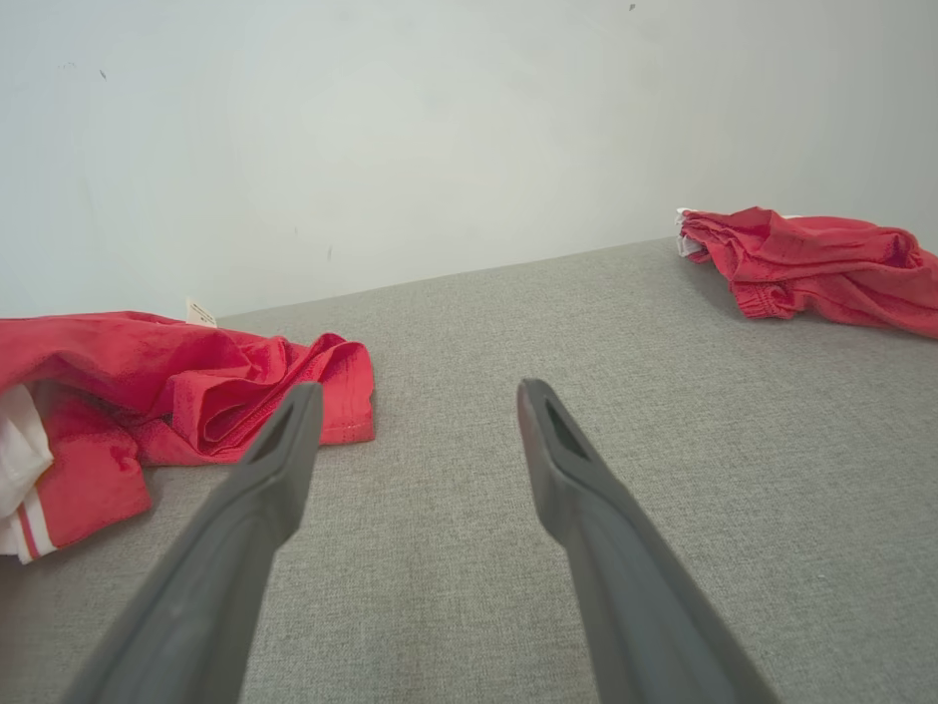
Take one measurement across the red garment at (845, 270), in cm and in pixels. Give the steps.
Real size ≈ 6.0 cm
Edge pixels: (839, 321), (852, 220)
Apparent size = √((852 - 839)² + (321 - 220)²) = 102 px
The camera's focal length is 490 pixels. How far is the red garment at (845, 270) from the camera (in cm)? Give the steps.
Distance = focal length × real size / apparent size = 490 × 6.0 / 102 = 28.8 cm
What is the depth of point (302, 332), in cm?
40.5
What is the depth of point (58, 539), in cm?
22.4
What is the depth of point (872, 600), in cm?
16.5
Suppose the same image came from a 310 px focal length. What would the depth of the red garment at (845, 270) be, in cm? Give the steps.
Distance = focal length × real size / apparent size = 310 × 6.0 / 102 = 18.2 cm
